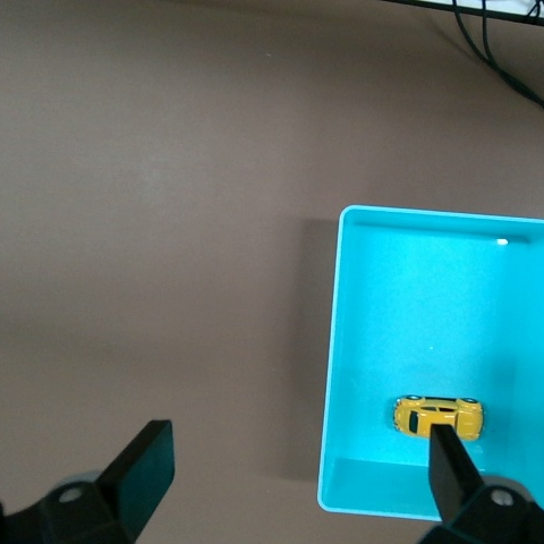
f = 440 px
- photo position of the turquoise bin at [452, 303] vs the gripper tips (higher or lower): higher
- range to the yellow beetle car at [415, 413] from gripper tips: 386 millimeters
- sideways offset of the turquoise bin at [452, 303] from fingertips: 160 millimeters right
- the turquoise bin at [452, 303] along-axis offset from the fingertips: 370 millimeters
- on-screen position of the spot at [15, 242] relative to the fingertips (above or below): above
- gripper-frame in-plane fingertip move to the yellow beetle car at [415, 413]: 111 millimeters right / 146 millimeters down
